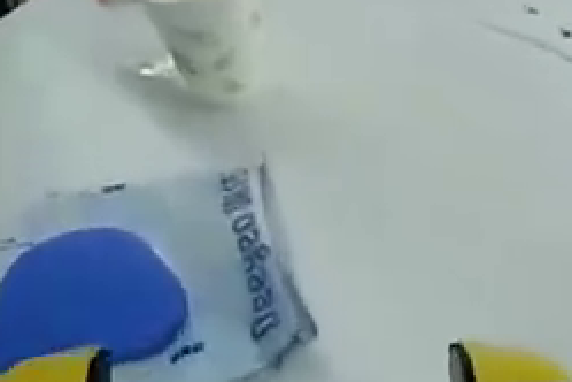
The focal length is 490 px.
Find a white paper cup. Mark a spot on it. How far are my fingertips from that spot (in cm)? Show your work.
Where the fingertips would meet: at (316, 346), depth ≈ 12.8 cm
White paper cup: at (226, 60), depth ≈ 27.2 cm
Ahead = object depth - fingertip depth = 27.2 - 12.8 = 14.4 cm
Right of the fingertips ≈ -3.9 cm
Down from the fingertips ≈ -10.4 cm
Distance = √(ahead² + right² + down²) = √(14.4² + (-3.9)² + (-10.4)²) = 18.2 cm
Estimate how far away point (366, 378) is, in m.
0.17
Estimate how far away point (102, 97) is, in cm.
33.7
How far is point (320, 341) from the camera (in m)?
0.19
